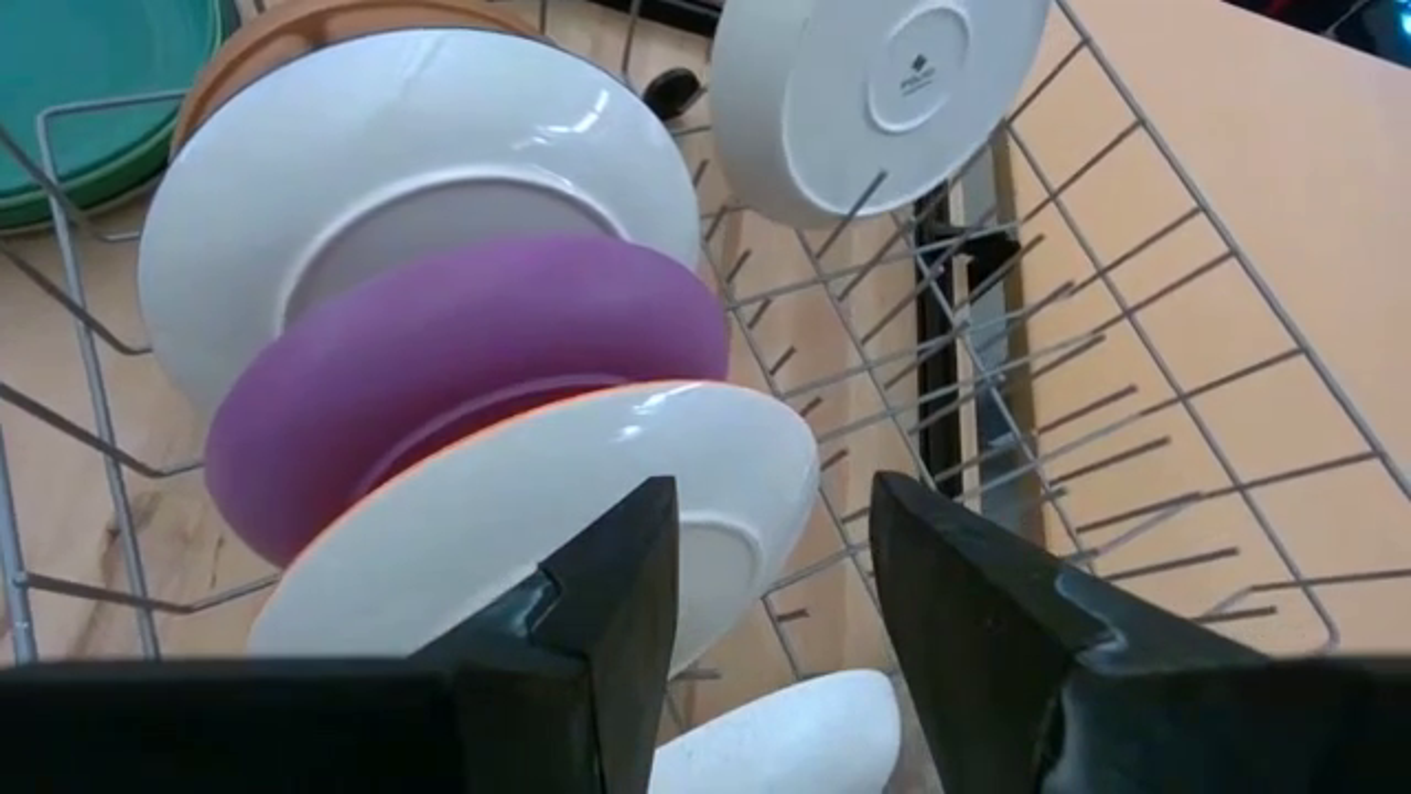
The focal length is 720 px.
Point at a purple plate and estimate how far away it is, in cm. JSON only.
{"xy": [525, 320], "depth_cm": 21.2}
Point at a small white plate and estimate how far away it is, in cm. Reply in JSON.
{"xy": [453, 530], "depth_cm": 18.2}
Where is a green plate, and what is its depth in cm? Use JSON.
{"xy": [91, 47], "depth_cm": 40.5}
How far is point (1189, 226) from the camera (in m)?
0.63
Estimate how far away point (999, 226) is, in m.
0.55
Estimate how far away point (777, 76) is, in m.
0.32
